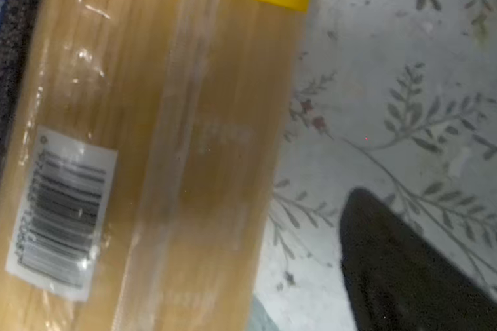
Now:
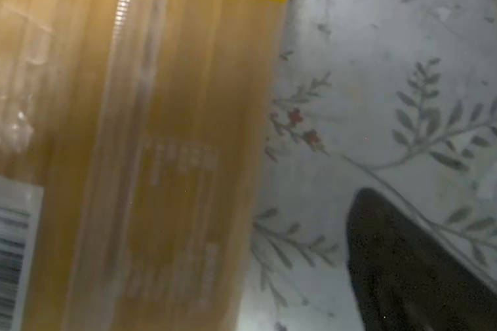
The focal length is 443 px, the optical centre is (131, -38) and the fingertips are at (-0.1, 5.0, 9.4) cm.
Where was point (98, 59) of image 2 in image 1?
[161, 52]
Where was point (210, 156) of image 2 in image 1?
[244, 132]
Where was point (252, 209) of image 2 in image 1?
[272, 178]
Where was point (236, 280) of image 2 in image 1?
[258, 234]
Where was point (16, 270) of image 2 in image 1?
[93, 215]
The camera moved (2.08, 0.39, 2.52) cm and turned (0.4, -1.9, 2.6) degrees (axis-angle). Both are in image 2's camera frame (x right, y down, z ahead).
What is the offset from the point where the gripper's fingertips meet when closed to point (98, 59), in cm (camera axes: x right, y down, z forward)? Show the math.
Match in image 1: (161, 52)
Lens distortion: small
With the camera's turn undone = (161, 52) rotated by (-0.4, 1.9, -2.6) degrees = (180, 54)
Disparity in x = 180 - 98 = 82 px
Pixels from centre = 180 - 131 = 49 px
Depth = (focal length * move right - pixels from centre * move ahead) / disparity = (443 * 2.08 - 49 * 2.52) / 82 = (921.44 - 123.48) / 82 = 797.96 / 82 = 9.7 cm
Right of the camera = (x - centre x) * depth / focal length = (98 - 131) * 9.7 / 443 = -0.7 cm
Down from the camera = (y - centre y) * depth / focal length = (59 - (-38)) * 9.7 / 443 = 2.1 cm
Offset = (right, down, depth) - fingertips = (-0.7, 2.1, 9.7) - (-0.1, 5.0, 9.4) = (-0.6, -2.9, 0.3) cm
Would the fingertips close on that exact spot? no
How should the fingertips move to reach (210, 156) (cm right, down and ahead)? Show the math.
Match in image 1: (244, 132)
Lens distortion: small
With the camera's turn undone = (244, 132) rotated by (-0.4, 1.9, -2.6) degrees = (268, 131)
Disparity in x = 268 - 210 = 58 px
Pixels from centre = 268 - 131 = 137 px
Depth = (focal length * move right - pixels from centre * move ahead) / disparity = (443 * 2.08 - 137 * 2.52) / 58 = (921.44 - 345.24) / 58 = 576.2 / 58 = 9.9 cm
Right of the camera ~ 1.8 cm
Down from the camera ~ 4.1 cm
Offset = (right, down, depth) - fingertips = (1.8, 4.1, 9.9) - (-0.1, 5.0, 9.4) = (1.9, -0.9, 0.5) cm
Would the fingertips close on that exact spot? maybe
